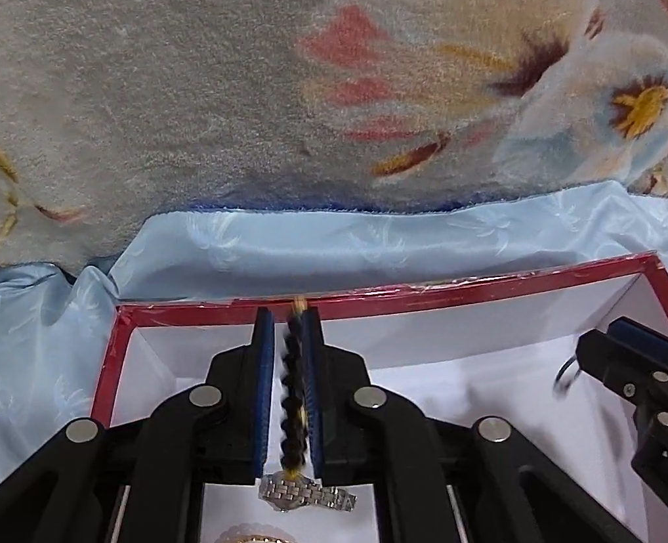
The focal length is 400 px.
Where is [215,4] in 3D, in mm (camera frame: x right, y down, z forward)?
(-54, -125, 154)

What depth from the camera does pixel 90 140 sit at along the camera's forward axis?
207mm

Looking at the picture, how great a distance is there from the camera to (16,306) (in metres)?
0.279

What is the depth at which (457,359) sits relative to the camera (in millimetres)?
258

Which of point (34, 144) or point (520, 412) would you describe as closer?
point (34, 144)

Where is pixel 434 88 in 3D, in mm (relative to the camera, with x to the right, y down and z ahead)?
(61, -103, 211)

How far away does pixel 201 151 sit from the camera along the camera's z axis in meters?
0.239

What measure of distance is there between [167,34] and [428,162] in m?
0.186

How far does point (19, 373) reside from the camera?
0.768 feet

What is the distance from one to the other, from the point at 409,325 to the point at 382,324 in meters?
0.016

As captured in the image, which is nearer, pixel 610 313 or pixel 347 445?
pixel 347 445

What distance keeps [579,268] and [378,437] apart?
0.183 m

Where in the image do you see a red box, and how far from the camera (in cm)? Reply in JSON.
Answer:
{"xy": [516, 289], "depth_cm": 20.3}

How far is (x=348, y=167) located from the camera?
26.5 cm

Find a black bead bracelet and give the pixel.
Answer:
(294, 398)

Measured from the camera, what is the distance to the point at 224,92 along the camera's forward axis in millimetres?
202

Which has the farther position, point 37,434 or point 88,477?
point 37,434

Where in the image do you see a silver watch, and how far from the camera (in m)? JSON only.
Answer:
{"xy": [307, 493], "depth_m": 0.210}

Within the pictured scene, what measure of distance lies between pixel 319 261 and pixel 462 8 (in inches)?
6.77

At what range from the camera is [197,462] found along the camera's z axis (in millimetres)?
71

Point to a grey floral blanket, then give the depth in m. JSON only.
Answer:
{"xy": [220, 17], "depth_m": 0.161}
